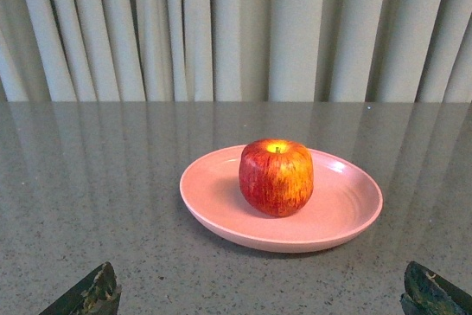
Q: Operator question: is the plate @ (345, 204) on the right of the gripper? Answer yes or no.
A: Yes
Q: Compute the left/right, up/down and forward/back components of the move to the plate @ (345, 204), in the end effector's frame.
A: Right: 11.6 cm, down: 11.4 cm, forward: 22.0 cm
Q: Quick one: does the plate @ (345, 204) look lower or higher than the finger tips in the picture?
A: Higher
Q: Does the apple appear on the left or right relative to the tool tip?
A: Right
